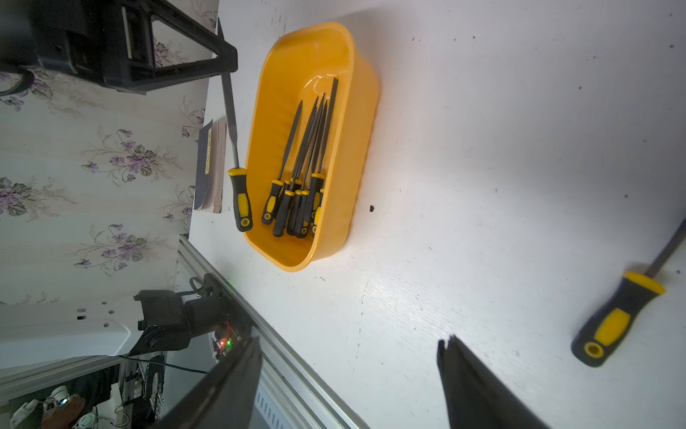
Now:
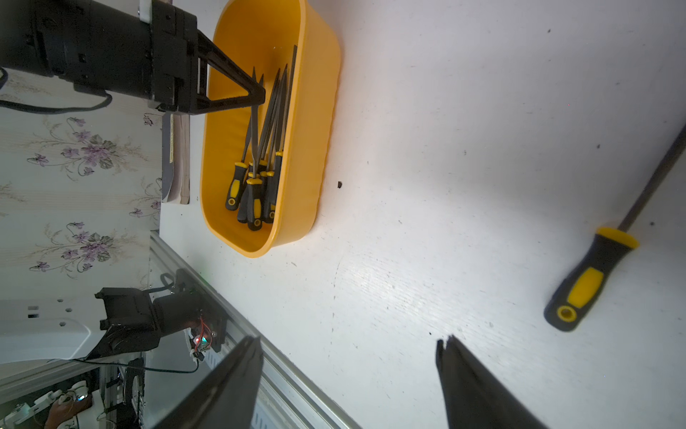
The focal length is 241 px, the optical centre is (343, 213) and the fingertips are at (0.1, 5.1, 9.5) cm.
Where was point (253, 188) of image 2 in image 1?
[288, 204]
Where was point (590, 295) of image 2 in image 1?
[617, 335]
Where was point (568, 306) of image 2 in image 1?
[595, 342]
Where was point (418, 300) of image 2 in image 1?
[446, 323]
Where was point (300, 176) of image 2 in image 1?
[338, 199]
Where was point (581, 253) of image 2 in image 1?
[609, 293]
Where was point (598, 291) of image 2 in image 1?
[625, 331]
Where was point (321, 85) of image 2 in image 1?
[362, 119]
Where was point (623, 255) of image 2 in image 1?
[650, 300]
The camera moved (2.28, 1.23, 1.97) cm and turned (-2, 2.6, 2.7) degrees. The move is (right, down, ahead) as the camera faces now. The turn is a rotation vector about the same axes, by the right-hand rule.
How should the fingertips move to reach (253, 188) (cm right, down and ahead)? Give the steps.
Same point in image 1: (288, 204)
Lens distortion: small
With the camera's turn undone = (288, 204) rotated by (2, -2.6, -2.7) degrees = (276, 198)
Shift in x = 276 - 253 = 23 px
Pixels from centre = 276 - 343 = -67 px
Depth = (focal length × move right - pixels from centre × move ahead) / shift = (241 × 2.28 - (-67) × 1.97) / 23 = (549.48 - (-131.99)) / 23 = 681.47 / 23 = 29.6 cm
Right of the camera ≈ -11.1 cm
Down from the camera ≈ -2.9 cm
From the fingertips = (right, down, depth) - fingertips = (-11.1, -2.9, 29.6) - (0.1, 5.1, 9.5) = (-11.2, -8.0, 20.1) cm
Is that point where the fingertips would close? no
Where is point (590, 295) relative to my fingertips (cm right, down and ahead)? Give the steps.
Same point in image 1: (617, 335)
Lens distortion: small, but non-square pixels can throw off triangulation
Estimated depth ≈ 13.4 cm
Right of the camera ≈ 13.8 cm
Down from the camera ≈ 4.3 cm
From the fingertips = (right, down, depth) - fingertips = (13.8, 4.3, 13.4) - (0.1, 5.1, 9.5) = (13.7, -0.8, 3.9) cm
Is that point where the fingertips would close? no
